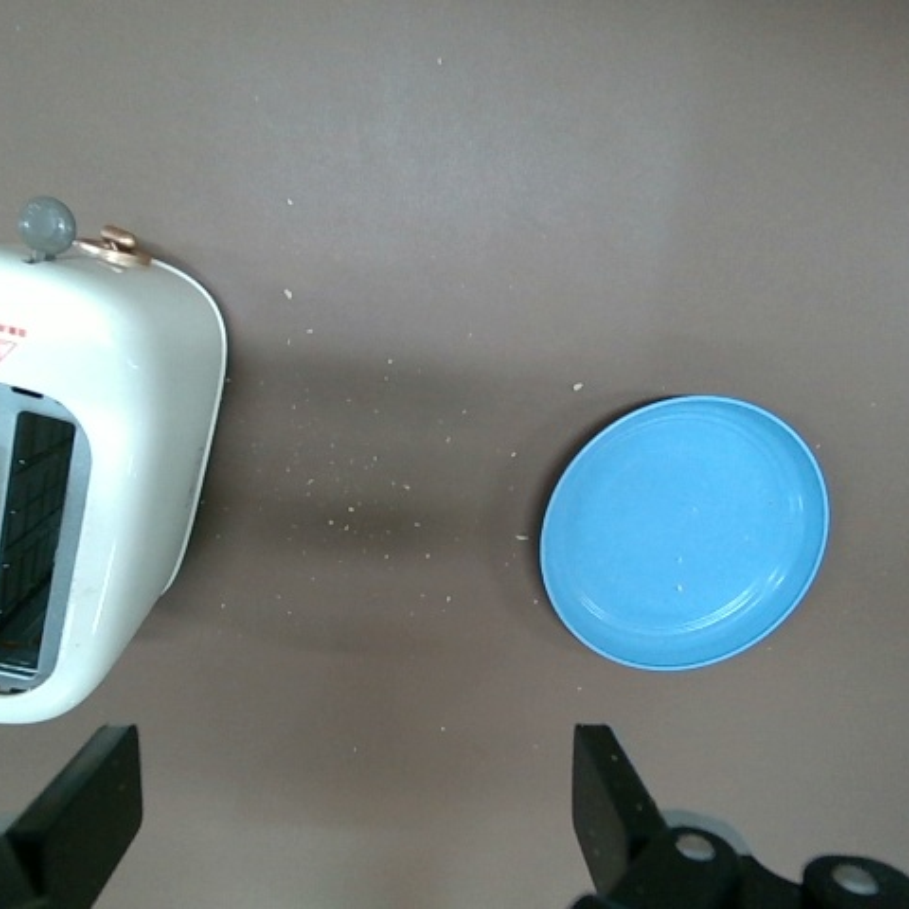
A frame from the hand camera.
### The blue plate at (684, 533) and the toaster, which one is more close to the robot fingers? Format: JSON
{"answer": "toaster"}

